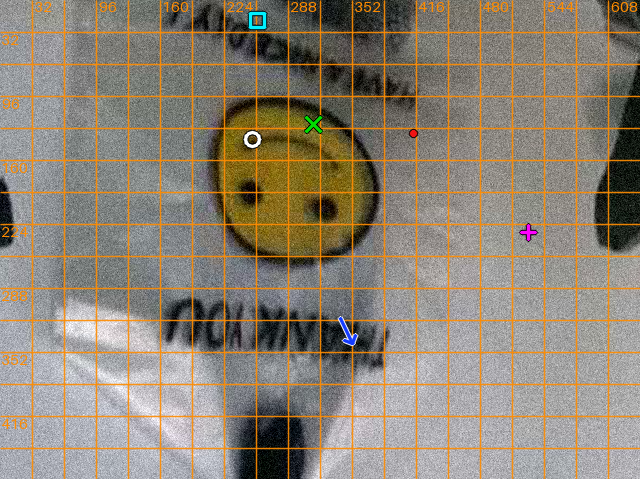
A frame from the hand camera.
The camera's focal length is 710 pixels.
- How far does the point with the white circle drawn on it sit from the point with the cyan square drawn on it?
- 6.2cm.
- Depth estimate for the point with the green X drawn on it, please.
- 50.6cm.
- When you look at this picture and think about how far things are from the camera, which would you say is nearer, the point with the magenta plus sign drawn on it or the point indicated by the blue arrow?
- The point indicated by the blue arrow.
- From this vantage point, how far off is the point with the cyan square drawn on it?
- 48.9cm.
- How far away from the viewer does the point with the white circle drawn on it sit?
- 48.7cm.
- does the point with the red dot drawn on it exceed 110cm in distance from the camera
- No.
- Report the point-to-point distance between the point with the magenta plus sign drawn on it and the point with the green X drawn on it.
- 24.4cm.
